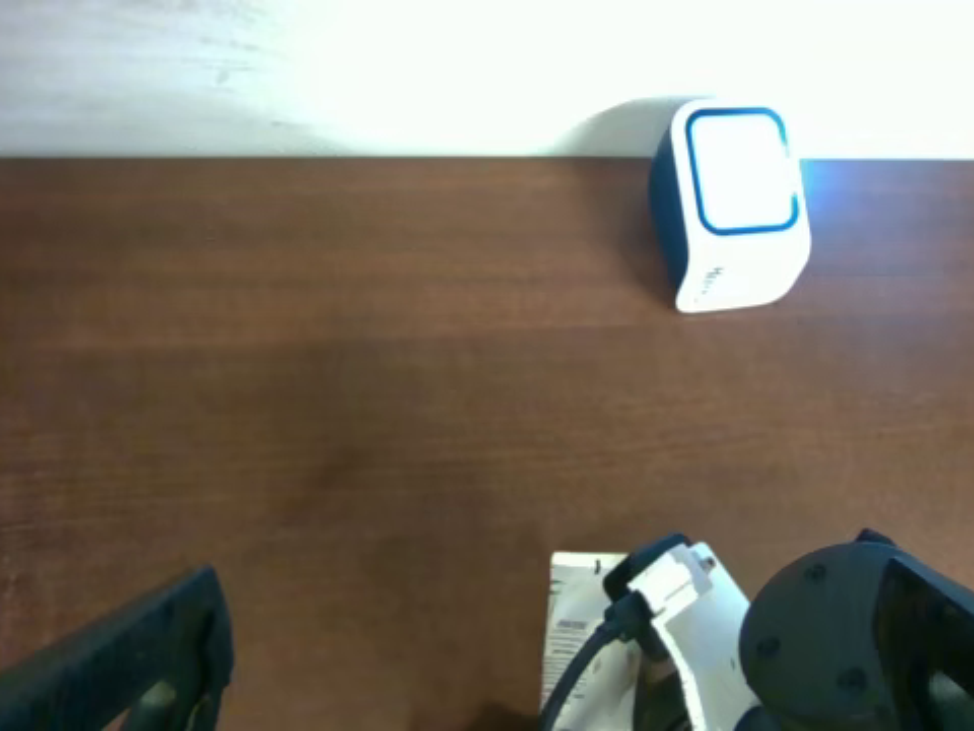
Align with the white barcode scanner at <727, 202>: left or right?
right

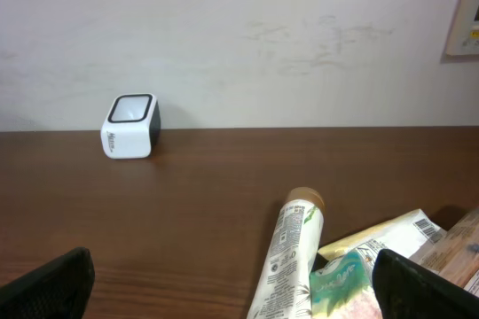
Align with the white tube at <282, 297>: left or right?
right

